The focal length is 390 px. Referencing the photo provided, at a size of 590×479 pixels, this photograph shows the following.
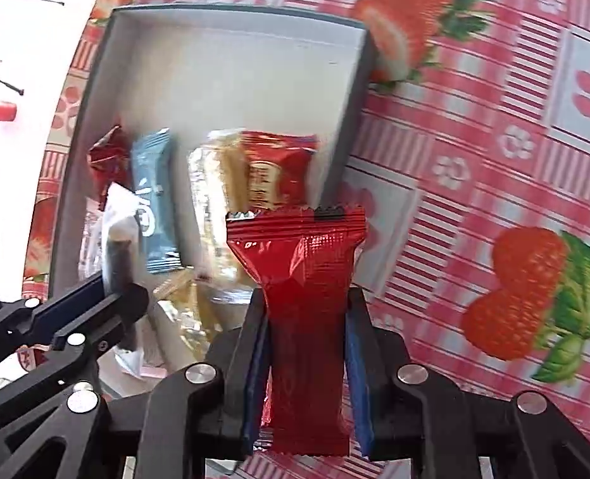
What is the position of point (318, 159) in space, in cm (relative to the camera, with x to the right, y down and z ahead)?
(1.3, -4.5, 21.5)

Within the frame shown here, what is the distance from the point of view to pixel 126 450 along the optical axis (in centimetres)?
6.7

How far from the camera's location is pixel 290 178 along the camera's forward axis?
205 millimetres

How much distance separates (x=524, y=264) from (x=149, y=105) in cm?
27.1

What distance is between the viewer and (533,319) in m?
0.174

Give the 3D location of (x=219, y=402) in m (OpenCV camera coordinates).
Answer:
(-0.016, 0.035, 0.077)

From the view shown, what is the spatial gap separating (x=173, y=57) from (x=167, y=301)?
0.176 meters

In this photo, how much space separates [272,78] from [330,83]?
1.53 inches

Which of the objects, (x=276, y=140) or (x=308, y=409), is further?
(x=276, y=140)

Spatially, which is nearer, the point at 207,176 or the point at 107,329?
the point at 107,329

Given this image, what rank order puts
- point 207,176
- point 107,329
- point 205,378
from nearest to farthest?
point 205,378 → point 107,329 → point 207,176

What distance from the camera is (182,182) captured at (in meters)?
0.253

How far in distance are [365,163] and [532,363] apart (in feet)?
0.476

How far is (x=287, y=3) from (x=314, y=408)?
0.234 metres

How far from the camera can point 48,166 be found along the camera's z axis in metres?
0.277

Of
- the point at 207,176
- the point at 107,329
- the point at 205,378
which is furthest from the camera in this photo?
the point at 207,176

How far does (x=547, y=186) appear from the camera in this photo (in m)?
0.168

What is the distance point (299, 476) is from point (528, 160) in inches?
9.49

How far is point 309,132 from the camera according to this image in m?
0.217

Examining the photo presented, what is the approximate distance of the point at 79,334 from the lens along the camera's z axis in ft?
0.460

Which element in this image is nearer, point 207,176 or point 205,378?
point 205,378

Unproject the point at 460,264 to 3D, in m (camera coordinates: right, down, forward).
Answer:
(0.085, 0.015, 0.189)

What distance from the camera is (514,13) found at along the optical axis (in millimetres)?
165
